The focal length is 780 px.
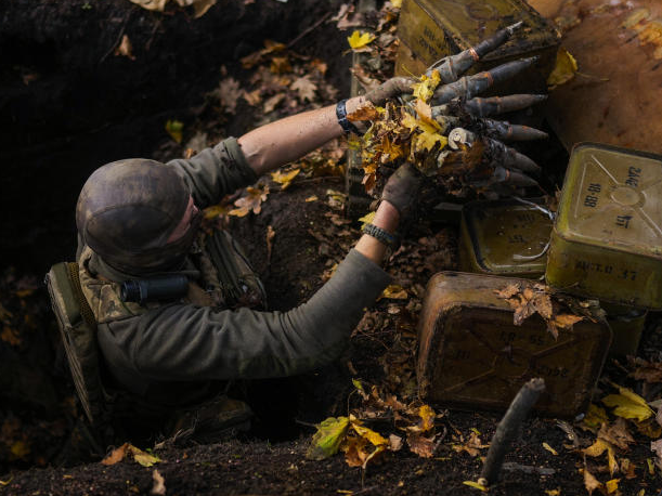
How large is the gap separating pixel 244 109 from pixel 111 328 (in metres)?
3.02

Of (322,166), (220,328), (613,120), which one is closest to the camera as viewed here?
(220,328)

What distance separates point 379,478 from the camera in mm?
3774

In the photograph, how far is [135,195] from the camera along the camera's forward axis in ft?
11.9

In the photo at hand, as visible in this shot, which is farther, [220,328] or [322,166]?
[322,166]

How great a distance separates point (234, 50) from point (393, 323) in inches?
123

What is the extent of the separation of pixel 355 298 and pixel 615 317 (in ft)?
4.65

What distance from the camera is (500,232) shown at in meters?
4.44

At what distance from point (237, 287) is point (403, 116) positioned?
148cm

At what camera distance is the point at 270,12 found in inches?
257

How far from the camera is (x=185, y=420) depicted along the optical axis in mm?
4365

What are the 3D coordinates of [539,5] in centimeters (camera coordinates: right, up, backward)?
(146, 171, -544)

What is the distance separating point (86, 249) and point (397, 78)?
1938 millimetres

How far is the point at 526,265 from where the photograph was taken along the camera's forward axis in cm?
425

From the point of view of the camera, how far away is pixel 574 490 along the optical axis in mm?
3831

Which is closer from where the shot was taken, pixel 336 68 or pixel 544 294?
pixel 544 294

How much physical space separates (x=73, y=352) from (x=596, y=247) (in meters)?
2.71

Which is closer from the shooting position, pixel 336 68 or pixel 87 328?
pixel 87 328

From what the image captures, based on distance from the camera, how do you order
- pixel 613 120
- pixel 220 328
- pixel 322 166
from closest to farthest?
pixel 220 328 < pixel 613 120 < pixel 322 166

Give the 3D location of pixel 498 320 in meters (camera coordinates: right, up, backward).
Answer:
(0.82, -0.35, -3.79)

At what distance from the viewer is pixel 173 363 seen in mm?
3818

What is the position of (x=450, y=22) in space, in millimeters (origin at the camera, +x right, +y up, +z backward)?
(677, 1284, -4386)

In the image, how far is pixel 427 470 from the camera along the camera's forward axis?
3.83 meters
